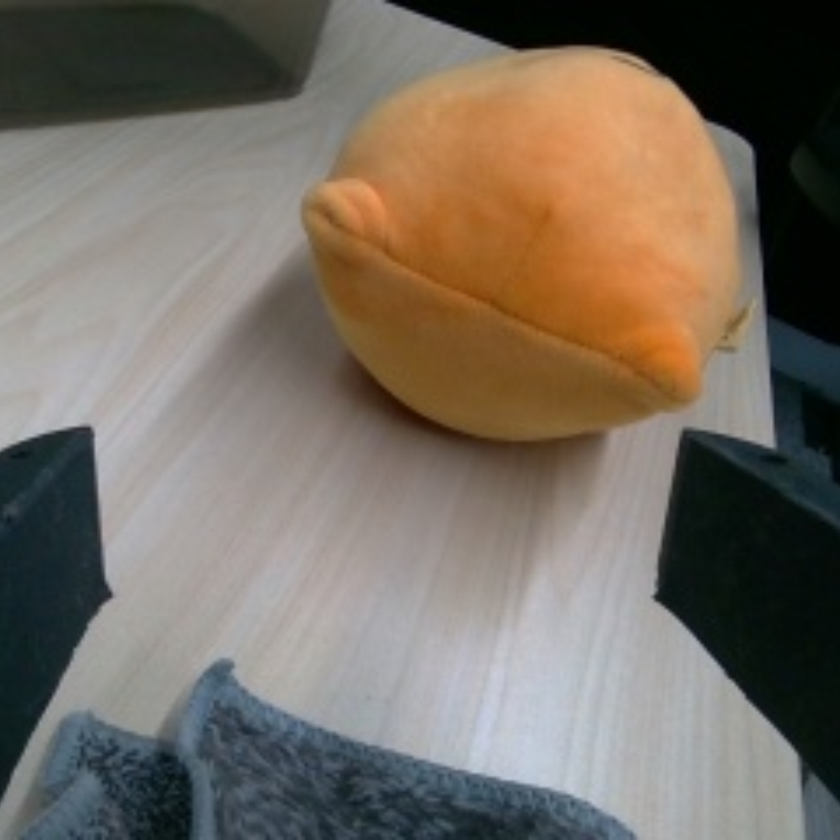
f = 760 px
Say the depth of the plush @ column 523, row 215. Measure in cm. around 18.7 centimetres
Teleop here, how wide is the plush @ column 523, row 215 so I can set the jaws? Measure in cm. around 12.1 centimetres
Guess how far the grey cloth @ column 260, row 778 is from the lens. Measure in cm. around 15.3 centimetres
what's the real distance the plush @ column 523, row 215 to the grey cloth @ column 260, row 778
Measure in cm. around 14.2 centimetres
